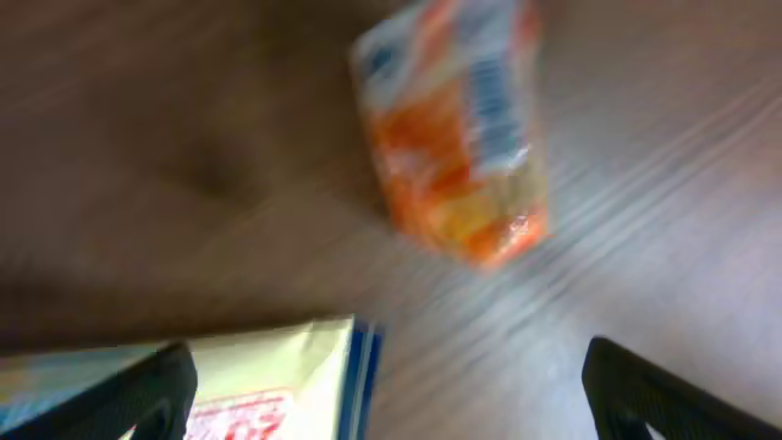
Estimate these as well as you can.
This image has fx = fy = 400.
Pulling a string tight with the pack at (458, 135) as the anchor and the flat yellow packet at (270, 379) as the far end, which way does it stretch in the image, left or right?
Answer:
left
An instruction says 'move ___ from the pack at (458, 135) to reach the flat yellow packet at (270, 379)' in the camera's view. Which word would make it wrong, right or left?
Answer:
right
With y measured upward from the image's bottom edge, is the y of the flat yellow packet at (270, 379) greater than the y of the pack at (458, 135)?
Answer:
no
